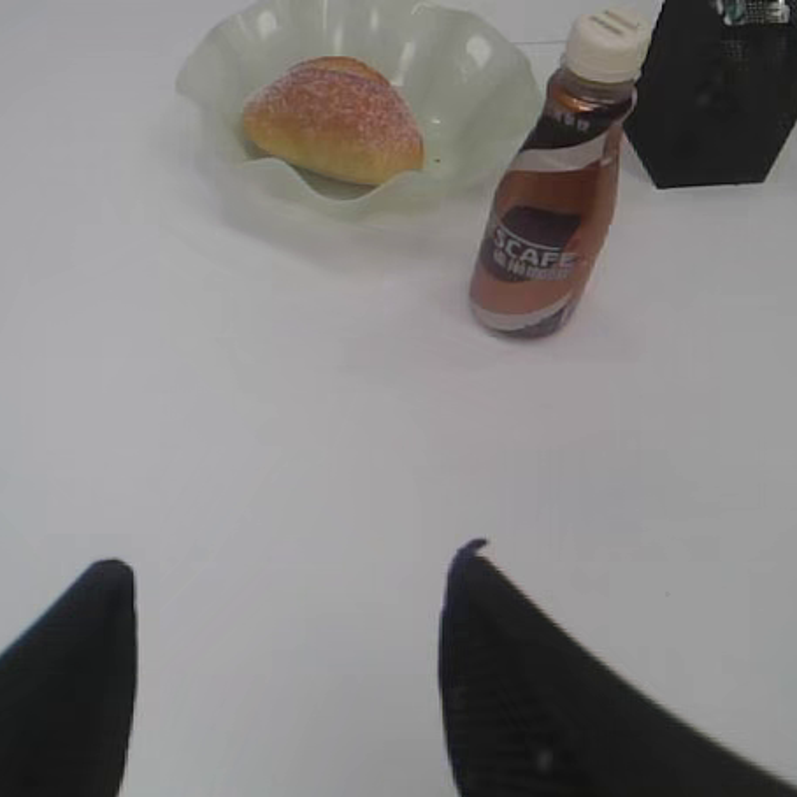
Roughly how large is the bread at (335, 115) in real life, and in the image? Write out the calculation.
True span: about 10.1 cm
Opposite edges: (259, 90), (421, 144)
Span in pixels = sqrt((421 - 259)^2 + (144 - 90)^2) = 171 px
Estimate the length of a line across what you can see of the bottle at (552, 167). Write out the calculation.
True span: about 4.5 cm
Opposite edges: (517, 157), (615, 187)
Span in pixels = sqrt((615 - 517)^2 + (187 - 157)^2) = 102 px
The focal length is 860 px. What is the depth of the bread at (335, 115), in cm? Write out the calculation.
Distance from the camera = focal length * true span / span in pixels = 860 * 10.1 / 171 = 50.8 cm
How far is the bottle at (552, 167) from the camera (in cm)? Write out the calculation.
Distance from the camera = focal length * true span / span in pixels = 860 * 4.5 / 102 = 37.9 cm
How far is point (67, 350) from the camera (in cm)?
45.0
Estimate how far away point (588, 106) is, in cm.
36.1
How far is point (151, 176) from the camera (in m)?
0.538
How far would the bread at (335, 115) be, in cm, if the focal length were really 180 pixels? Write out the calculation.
Distance from the camera = focal length * true span / span in pixels = 180 * 10.1 / 171 = 10.6 cm
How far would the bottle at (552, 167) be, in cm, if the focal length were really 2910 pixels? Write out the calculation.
Distance from the camera = focal length * true span / span in pixels = 2910 * 4.5 / 102 = 128.4 cm
